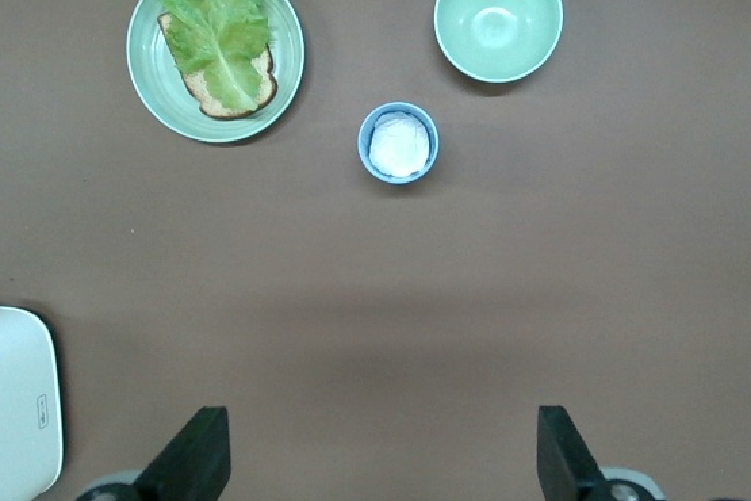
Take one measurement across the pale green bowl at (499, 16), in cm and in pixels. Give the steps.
Physical size ≈ 13.5 cm
Edge pixels: (435, 16), (562, 16)
Size in the image = 562 − 435 = 127 px
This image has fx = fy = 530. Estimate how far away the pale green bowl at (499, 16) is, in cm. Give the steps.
Depth = focal length × physical size / size in the image = 530 × 13.5 / 127 = 56.3 cm
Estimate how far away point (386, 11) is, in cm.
60.2
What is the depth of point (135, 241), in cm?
62.7
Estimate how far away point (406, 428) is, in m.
0.642
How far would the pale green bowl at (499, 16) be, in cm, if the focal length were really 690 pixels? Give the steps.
Depth = focal length × physical size / size in the image = 690 × 13.5 / 127 = 73.3 cm
